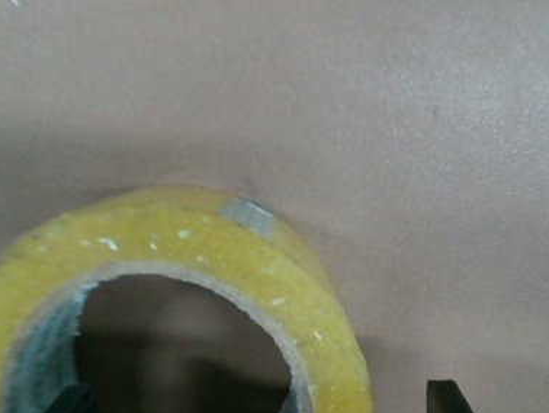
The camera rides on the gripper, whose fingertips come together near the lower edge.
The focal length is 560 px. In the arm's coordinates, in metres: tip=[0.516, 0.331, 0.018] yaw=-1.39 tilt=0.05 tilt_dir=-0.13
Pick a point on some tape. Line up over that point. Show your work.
Tape: pixel (3, 364)
Spot straight below the gripper: (264, 375)
Error right in the image ≈ -0.062 m
Error up in the image ≈ 0.019 m
Image right, in the arm's axes = (cos(yaw), sin(yaw)) = (cos(-1.39), sin(-1.39)) = (0.180, -0.984)
Image up, in the arm's axes = (-sin(yaw), cos(yaw)) = (0.984, 0.180)
Move = error right · image right + error up · image up = -0.062 · (0.180, -0.984) + 0.019 · (0.984, 0.180) = (0.008, 0.064) m
New position = tip + move = (0.516, 0.331) + (0.008, 0.064) = (0.524, 0.395) m
Length of the move = √(0.008² + 0.064²) = 0.064 m
Already lined up (within 0.02 m)? 0.064 ≥ 0.02, so no
